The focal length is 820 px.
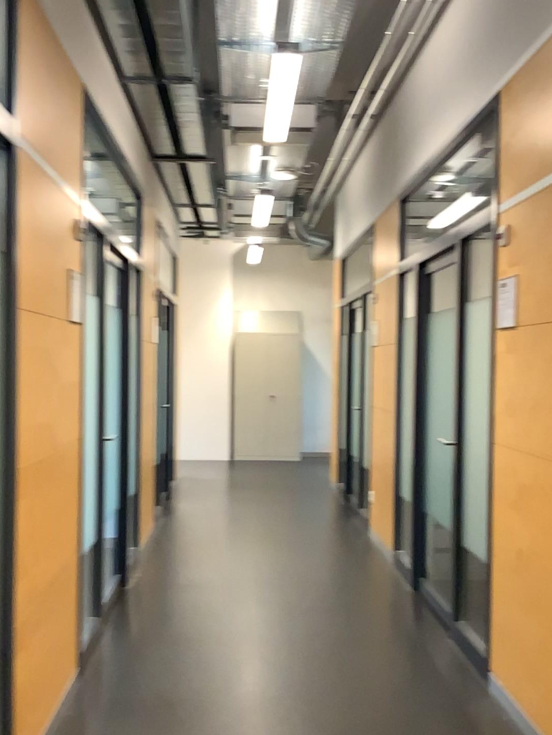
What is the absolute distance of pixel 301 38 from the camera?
457 centimetres

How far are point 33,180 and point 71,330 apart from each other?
723 millimetres

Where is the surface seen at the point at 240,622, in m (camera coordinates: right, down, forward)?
(-0.19, 1.38, 4.44)

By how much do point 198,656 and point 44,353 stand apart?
1752mm

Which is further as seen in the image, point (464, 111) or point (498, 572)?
point (464, 111)

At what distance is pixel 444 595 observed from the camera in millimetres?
4528

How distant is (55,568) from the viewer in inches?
123

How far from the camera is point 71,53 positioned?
3.20 m

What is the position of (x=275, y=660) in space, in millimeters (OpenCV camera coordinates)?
(-4, 1393, 3887)

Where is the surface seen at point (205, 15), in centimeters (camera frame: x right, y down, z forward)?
(-35, -178, 417)

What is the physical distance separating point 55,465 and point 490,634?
1.84 m

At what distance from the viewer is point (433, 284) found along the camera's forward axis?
4.77 meters

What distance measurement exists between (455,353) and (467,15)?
5.39 feet

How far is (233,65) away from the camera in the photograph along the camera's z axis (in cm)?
498

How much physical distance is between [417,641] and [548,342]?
192 cm

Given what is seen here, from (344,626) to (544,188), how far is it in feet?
8.38

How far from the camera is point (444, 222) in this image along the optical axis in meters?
4.32

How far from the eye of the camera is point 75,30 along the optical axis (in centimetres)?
321

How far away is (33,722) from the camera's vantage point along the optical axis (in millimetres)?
2902
